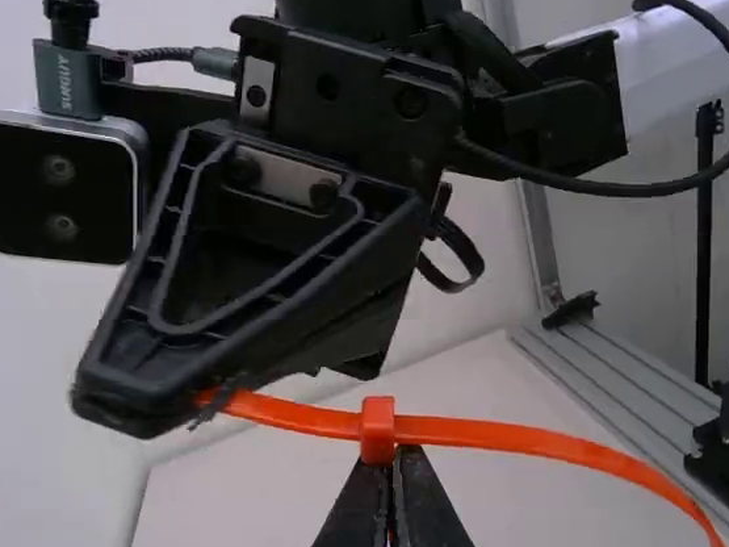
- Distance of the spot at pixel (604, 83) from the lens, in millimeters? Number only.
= 230
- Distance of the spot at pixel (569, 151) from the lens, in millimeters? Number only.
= 222
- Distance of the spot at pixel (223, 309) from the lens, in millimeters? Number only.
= 87
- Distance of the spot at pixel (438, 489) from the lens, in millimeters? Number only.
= 72
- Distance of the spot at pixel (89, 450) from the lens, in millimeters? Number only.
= 776
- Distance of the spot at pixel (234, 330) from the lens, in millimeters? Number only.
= 86
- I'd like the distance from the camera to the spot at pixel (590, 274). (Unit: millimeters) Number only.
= 966
